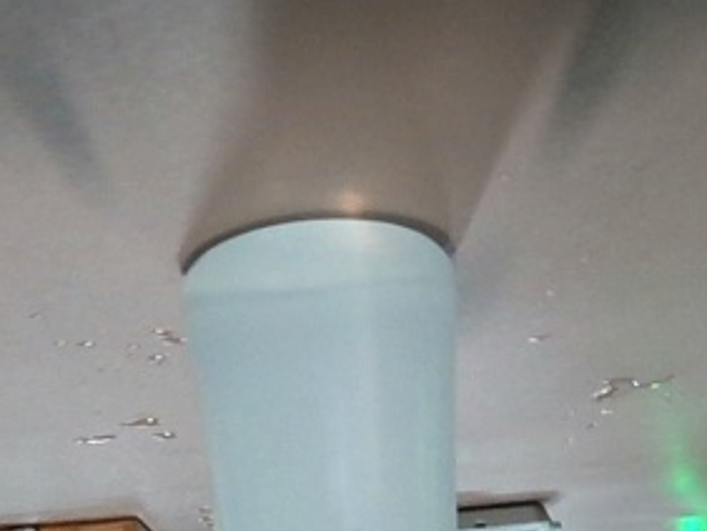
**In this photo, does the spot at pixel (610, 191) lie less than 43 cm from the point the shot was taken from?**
yep

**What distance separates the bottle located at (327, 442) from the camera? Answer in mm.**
216 mm

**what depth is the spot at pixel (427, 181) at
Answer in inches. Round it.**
8 in

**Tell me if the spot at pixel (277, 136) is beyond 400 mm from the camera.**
nope

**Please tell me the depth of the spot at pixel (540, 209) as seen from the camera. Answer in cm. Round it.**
23 cm

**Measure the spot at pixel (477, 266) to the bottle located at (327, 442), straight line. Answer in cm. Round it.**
7 cm

